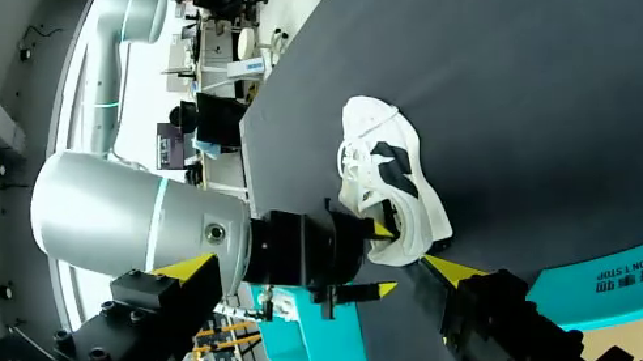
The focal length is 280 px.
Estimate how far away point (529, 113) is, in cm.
25.4
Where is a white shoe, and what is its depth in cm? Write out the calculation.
Pixel: (378, 161)
Edges: (340, 195), (420, 165)
Size in the image = √((420 − 340)² + (195 − 165)²) = 85 px
Real size ≈ 12.8 cm
Depth = focal length × real size ÷ size in the image = 280 × 12.8 ÷ 85 = 42.2 cm
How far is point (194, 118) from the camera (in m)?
2.152
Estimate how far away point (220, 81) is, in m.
3.174
